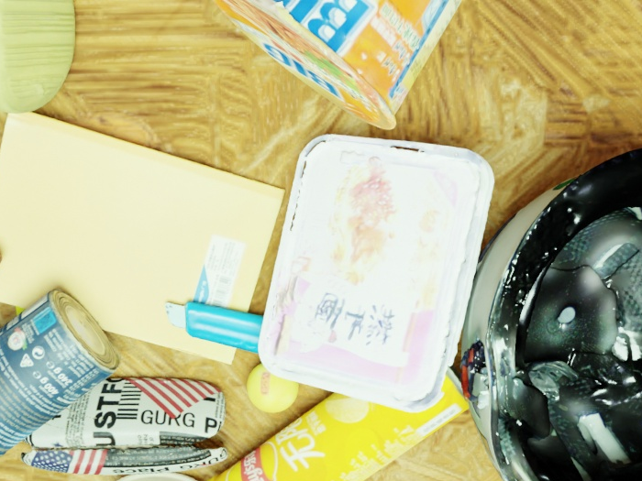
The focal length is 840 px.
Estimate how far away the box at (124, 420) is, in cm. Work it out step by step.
Edges: (22, 459), (227, 450)
Actual size ≈ 16.2 cm
Size in the image = √((227 − 22)² + (459 − 450)²) = 205 px
Depth = focal length × actual size / size in the image = 840 × 16.2 / 205 = 66.4 cm
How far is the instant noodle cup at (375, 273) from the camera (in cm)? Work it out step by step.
Edges: (403, 142), (346, 396)
Actual size ≈ 18.0 cm
Size in the image = √((403 − 346)² + (396 − 142)²) = 260 px
Depth = focal length × actual size / size in the image = 840 × 18.0 / 260 = 58.2 cm
